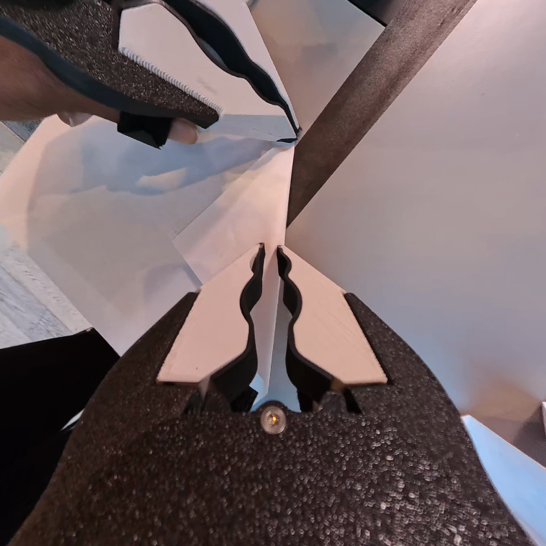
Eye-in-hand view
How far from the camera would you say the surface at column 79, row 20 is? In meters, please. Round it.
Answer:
0.07
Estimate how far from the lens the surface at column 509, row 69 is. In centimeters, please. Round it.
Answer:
14
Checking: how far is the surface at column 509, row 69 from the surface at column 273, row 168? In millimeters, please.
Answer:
151
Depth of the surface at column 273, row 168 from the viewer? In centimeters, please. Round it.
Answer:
16
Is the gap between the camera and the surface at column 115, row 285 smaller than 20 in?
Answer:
yep
